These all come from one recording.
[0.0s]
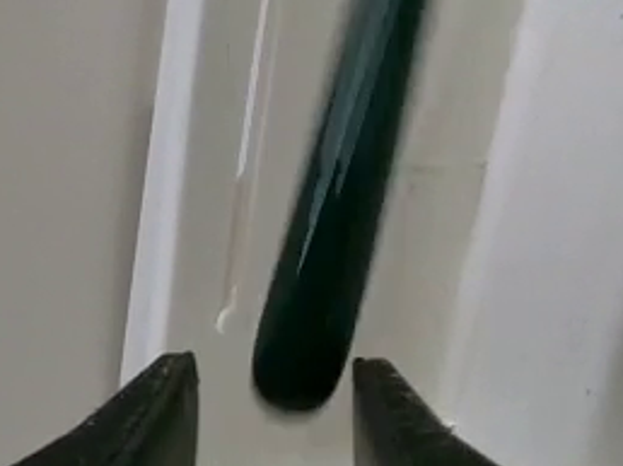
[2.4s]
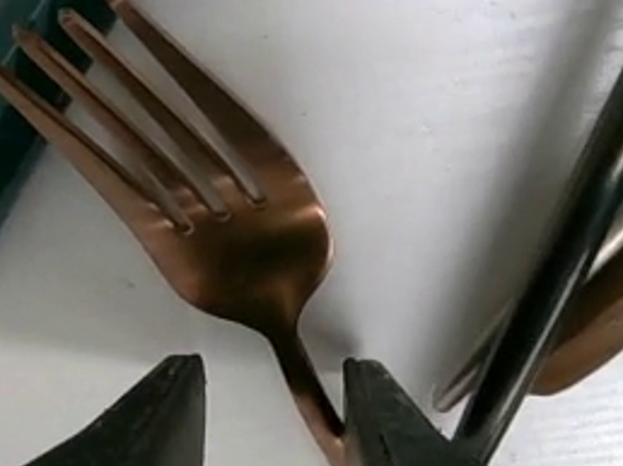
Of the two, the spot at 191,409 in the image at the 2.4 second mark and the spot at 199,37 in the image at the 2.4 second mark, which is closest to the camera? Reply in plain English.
Looks like the spot at 199,37 in the image at the 2.4 second mark.
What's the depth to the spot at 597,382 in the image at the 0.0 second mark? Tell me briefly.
22.4 centimetres.
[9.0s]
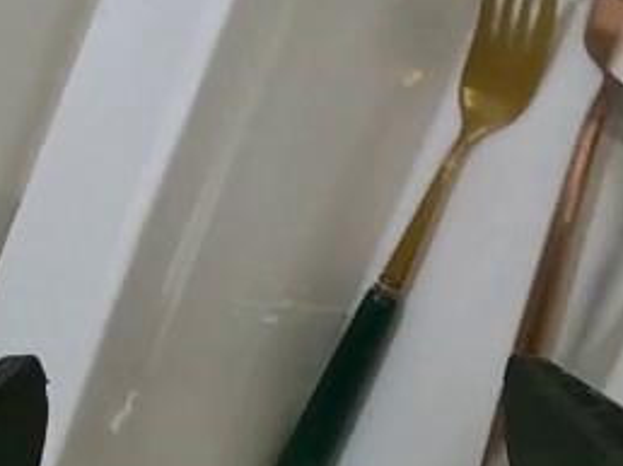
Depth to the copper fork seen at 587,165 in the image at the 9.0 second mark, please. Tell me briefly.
24.4 centimetres, roughly.
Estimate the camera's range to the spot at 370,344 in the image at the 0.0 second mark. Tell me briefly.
Close to 24.4 centimetres.
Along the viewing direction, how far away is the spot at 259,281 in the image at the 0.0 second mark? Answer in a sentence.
The depth is 21.3 centimetres.
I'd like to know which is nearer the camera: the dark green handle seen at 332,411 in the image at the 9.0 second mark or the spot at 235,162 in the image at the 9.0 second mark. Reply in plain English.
Closer: the spot at 235,162 in the image at the 9.0 second mark
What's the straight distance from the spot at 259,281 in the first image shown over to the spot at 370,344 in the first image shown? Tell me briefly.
Best guess: 4.5 centimetres.
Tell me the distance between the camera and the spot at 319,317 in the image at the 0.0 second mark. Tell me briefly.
Close to 14.0 centimetres.
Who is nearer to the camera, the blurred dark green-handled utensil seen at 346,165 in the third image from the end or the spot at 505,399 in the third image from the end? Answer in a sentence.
The blurred dark green-handled utensil seen at 346,165 in the third image from the end is closer to the camera.
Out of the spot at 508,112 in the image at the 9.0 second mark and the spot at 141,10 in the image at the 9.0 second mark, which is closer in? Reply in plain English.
Going with the spot at 508,112 in the image at the 9.0 second mark.
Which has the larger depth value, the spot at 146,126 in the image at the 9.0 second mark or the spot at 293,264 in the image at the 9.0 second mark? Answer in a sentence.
The spot at 146,126 in the image at the 9.0 second mark is further away.
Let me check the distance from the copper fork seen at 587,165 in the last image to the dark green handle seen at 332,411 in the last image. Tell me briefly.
Straight line: 10.0 centimetres.
